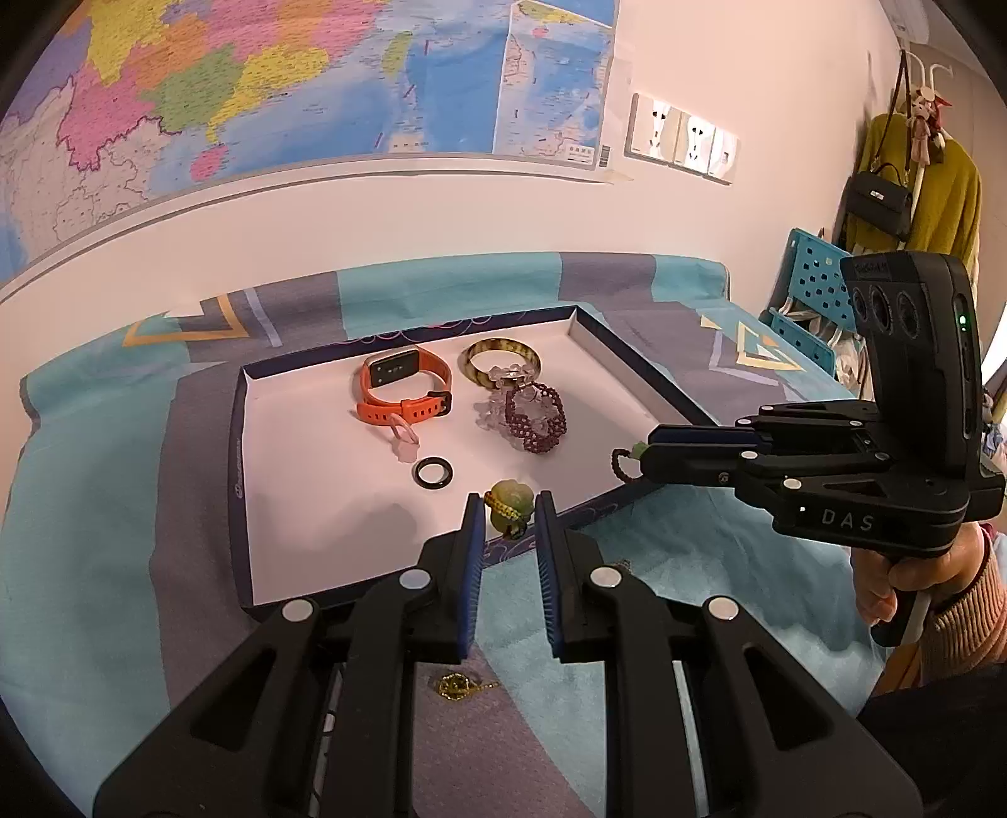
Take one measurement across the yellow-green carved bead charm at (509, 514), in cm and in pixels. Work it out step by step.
True size ≈ 2.0 cm
Opposite edges: (509, 479), (509, 538)
Size in the image = 538 − 479 = 59 px
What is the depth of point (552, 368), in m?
0.323
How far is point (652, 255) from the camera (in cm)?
50.6
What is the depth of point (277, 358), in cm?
24.6
